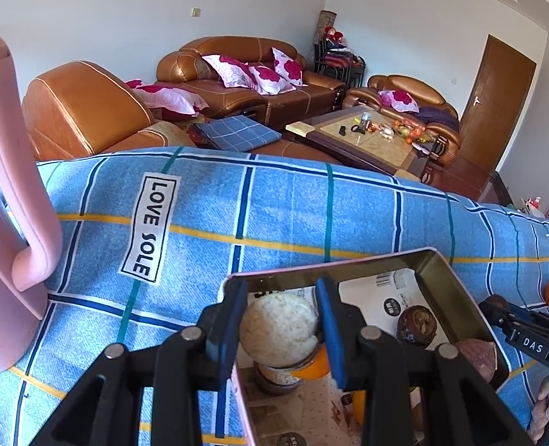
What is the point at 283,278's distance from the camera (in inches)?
7.16

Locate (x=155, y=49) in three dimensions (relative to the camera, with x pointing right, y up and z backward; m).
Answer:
(-1.017, 1.455, -1.693)

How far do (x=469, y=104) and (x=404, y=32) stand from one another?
1435 mm

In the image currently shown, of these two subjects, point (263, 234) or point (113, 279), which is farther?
point (263, 234)

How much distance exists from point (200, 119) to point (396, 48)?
3384 mm

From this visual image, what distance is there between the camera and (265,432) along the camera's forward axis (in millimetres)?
124

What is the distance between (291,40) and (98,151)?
130.38 inches

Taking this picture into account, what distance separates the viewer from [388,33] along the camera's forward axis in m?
2.86

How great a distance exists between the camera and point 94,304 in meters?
0.16

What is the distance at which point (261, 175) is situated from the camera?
0.24 metres

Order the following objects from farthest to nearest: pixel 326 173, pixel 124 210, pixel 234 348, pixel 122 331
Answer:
pixel 326 173, pixel 124 210, pixel 122 331, pixel 234 348

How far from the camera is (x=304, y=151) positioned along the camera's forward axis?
1.25 metres

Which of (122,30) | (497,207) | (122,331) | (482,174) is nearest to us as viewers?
(122,331)

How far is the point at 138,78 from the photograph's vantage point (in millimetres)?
1731

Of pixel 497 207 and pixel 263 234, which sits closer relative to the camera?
pixel 263 234

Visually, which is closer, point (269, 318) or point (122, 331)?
point (269, 318)

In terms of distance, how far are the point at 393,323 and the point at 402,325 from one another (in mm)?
15

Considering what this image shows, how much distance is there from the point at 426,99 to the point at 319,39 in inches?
68.61

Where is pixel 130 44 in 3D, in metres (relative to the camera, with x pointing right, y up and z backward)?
(-1.157, 1.403, -1.478)

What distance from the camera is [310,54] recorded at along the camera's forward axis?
11.060ft

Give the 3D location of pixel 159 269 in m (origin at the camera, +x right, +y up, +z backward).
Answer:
(-0.093, -0.038, -0.195)

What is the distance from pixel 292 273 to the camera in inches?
7.03

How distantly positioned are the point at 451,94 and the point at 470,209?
12.885 feet
